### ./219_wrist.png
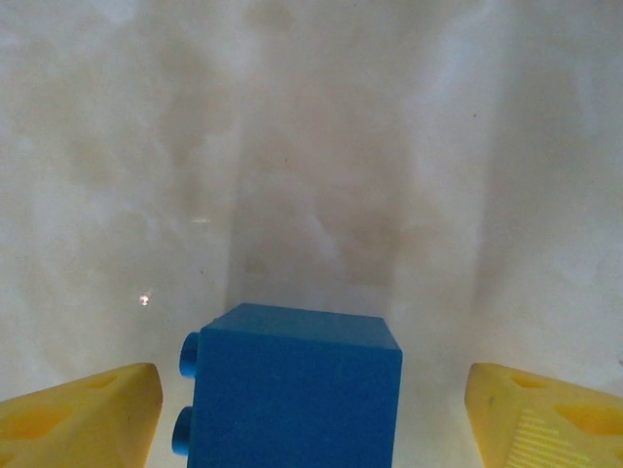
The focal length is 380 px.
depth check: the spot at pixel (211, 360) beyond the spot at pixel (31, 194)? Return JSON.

{"estimate": false}

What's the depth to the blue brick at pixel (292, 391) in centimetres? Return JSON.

{"estimate_cm": 7}

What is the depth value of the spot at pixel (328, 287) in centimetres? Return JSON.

{"estimate_cm": 10}

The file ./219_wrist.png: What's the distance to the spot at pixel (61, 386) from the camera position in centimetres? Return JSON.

{"estimate_cm": 8}

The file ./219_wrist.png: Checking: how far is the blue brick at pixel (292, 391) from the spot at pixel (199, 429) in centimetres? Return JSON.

{"estimate_cm": 2}

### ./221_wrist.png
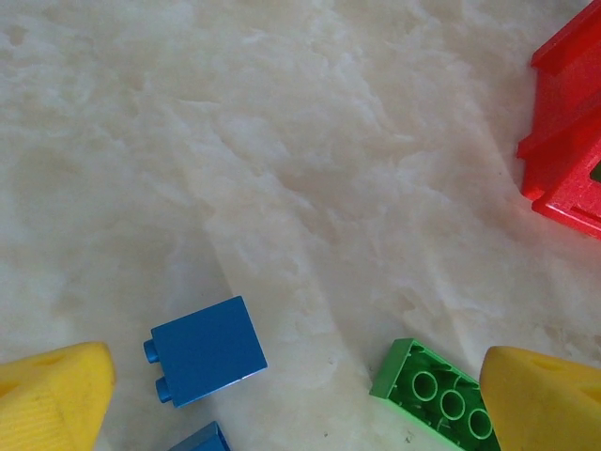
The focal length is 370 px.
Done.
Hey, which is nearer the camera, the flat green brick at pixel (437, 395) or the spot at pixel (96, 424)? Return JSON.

{"estimate": "spot at pixel (96, 424)"}

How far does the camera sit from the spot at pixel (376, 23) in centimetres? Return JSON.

{"estimate_cm": 27}

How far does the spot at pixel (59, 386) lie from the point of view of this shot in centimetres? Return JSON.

{"estimate_cm": 7}

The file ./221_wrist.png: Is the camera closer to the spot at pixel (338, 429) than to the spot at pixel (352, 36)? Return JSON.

{"estimate": true}

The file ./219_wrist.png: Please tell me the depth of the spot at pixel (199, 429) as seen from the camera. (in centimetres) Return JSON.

{"estimate_cm": 7}

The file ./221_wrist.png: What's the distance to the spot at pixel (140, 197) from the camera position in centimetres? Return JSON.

{"estimate_cm": 19}

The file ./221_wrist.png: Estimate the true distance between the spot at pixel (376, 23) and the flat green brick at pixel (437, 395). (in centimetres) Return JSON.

{"estimate_cm": 25}

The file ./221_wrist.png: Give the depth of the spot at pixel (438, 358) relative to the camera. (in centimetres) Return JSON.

{"estimate_cm": 18}

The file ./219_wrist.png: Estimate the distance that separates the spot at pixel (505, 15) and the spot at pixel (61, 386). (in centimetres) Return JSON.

{"estimate_cm": 14}

